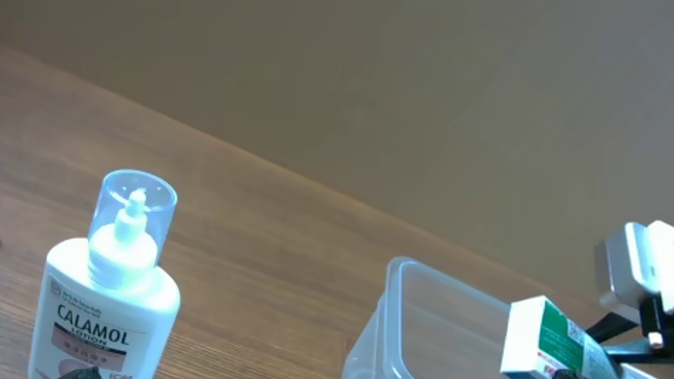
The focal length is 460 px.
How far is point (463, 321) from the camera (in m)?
0.35
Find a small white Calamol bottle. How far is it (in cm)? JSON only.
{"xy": [105, 321], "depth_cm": 19.9}
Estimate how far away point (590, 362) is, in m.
0.27
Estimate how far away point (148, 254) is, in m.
0.20
